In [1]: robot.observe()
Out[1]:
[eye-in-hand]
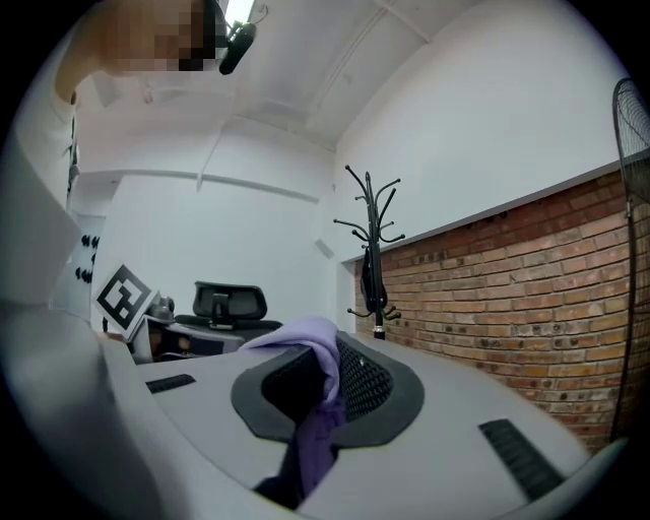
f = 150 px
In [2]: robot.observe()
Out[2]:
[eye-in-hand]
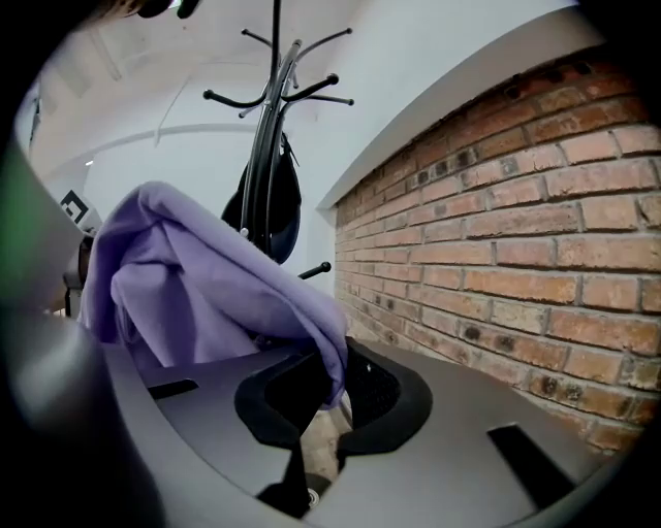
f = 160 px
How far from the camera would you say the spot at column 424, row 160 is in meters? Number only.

0.375

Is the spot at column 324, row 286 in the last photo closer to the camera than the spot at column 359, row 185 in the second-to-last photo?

Yes.

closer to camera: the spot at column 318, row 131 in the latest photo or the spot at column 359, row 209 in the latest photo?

spot at column 359, row 209 in the latest photo

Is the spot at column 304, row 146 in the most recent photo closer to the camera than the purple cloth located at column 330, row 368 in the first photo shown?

No.

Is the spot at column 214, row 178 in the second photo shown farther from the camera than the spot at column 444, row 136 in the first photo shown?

Yes.

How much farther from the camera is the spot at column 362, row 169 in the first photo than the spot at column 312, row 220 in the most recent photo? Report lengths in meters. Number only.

0.250

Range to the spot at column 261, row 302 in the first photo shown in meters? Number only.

0.633

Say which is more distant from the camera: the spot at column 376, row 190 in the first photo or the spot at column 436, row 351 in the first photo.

spot at column 376, row 190 in the first photo

